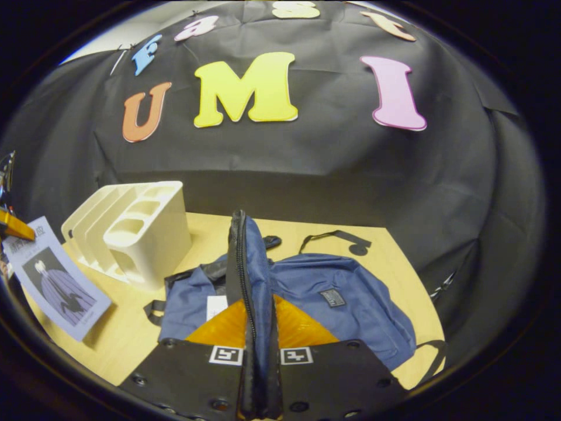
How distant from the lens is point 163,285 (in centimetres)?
31.5

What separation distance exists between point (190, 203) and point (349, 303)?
0.649 meters

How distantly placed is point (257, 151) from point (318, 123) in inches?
8.01

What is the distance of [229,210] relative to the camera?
661 mm

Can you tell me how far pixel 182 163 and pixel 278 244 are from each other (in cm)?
47.2

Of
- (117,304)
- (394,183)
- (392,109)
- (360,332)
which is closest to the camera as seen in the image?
(360,332)

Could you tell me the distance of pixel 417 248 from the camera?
1.769 feet

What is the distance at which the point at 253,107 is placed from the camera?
0.508 metres

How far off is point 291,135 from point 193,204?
1.483 feet

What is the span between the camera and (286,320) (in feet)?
0.322

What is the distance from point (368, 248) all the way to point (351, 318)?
296 millimetres

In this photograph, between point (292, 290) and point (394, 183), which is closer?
point (292, 290)

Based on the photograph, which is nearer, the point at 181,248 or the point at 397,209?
the point at 181,248

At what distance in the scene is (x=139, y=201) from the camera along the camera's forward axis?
1.138 ft

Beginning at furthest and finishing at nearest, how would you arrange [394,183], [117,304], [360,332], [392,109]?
1. [394,183]
2. [392,109]
3. [117,304]
4. [360,332]

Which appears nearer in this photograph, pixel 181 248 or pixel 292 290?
pixel 292 290

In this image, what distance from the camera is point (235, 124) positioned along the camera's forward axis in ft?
1.763

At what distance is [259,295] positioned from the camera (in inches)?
4.67

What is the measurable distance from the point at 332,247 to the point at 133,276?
1.613 ft

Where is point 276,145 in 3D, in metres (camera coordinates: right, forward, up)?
(-0.009, 0.537, 0.218)

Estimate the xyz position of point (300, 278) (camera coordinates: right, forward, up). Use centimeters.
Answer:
(3.9, 33.3, -14.0)

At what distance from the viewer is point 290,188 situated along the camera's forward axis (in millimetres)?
579

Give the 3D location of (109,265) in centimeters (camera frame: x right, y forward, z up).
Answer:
(-42.5, 31.7, -14.6)
